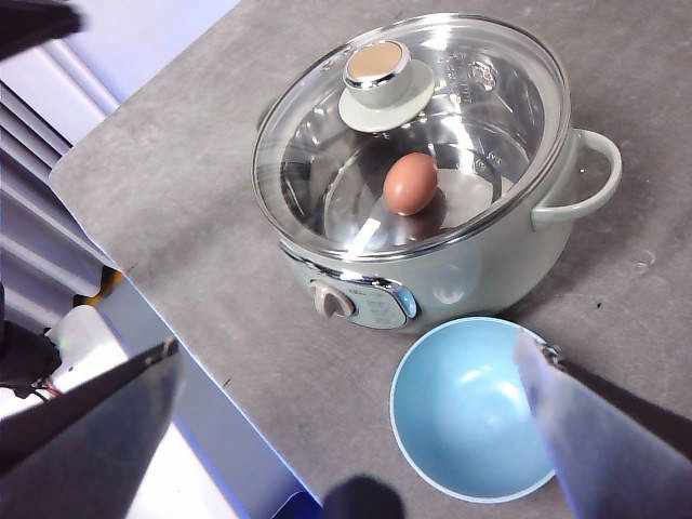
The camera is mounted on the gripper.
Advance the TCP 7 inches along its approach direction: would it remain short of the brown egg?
Yep
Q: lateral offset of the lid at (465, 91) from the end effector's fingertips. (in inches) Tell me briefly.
Close to 3.8 inches to the right.
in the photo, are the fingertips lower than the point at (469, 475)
Nope.
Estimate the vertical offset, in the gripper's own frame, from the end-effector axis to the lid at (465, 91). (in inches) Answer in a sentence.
It's 2.1 inches up.
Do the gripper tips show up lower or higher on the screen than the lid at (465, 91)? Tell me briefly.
The gripper tips are lower in the photo.
